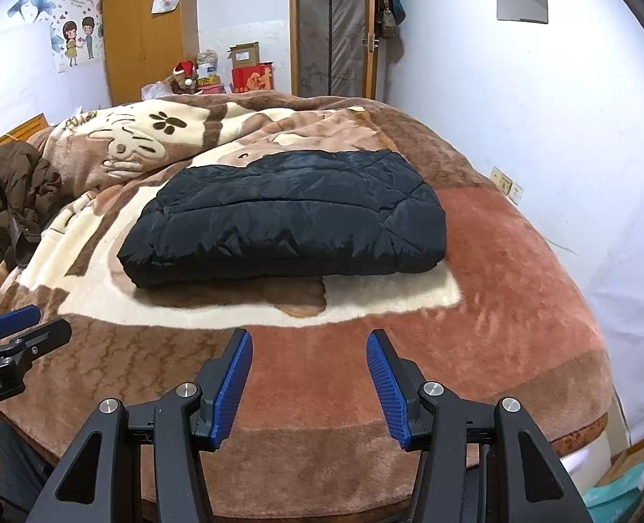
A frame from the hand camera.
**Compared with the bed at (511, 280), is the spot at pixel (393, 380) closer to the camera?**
Yes

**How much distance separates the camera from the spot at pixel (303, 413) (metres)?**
0.253 m from the camera.

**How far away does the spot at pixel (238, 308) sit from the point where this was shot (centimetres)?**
It's about 36.9 cm away.

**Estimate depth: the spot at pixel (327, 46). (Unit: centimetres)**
The spot at pixel (327, 46) sits about 237.0 cm away.

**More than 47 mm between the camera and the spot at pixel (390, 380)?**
Yes

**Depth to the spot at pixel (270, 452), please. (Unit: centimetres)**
Depth: 21.9 cm.

